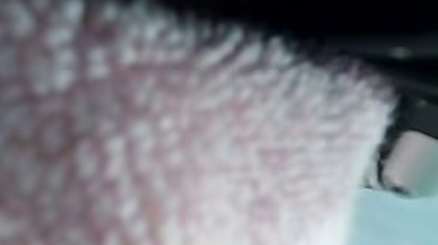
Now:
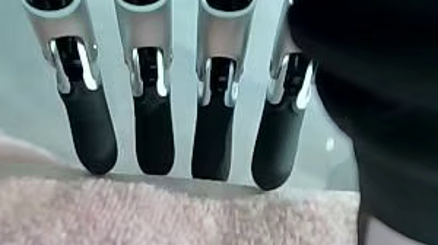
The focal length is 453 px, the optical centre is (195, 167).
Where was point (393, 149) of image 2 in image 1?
on the gripper
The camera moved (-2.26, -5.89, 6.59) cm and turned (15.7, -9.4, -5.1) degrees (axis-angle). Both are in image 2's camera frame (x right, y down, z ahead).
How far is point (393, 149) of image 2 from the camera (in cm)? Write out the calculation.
Same point in image 1: it moves with the camera, so can't triangulate
Depth by eye: about 6.1 cm
